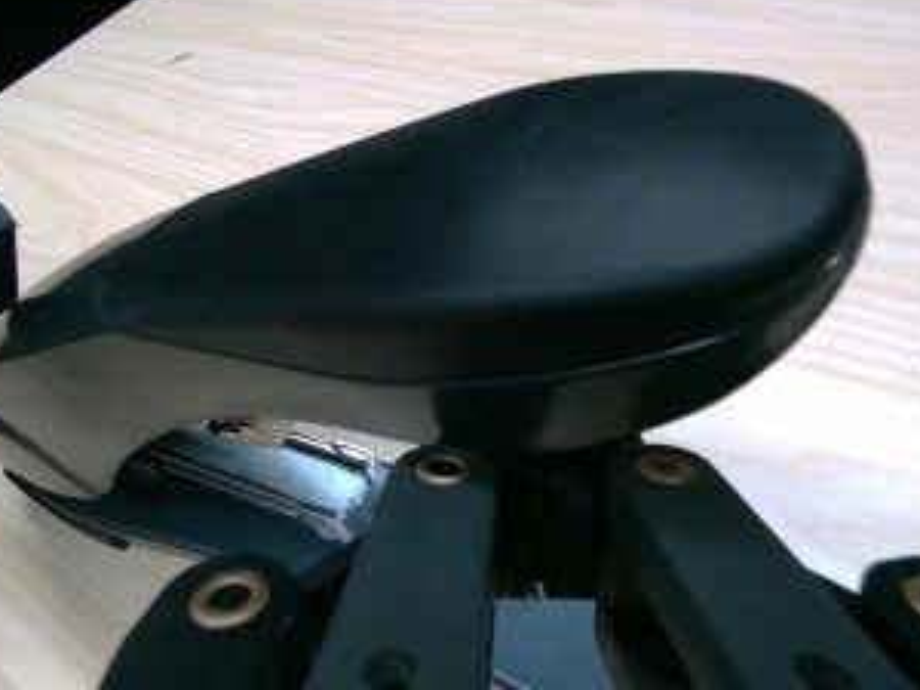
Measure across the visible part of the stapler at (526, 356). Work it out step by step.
Actual size ≈ 6.3 cm
Endpoints: (525, 91), (527, 597)
Size in the image = √((527 − 525)² + (597 − 91)²) = 506 px
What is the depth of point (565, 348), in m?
0.066
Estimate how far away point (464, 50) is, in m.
0.352
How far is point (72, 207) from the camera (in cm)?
33.0
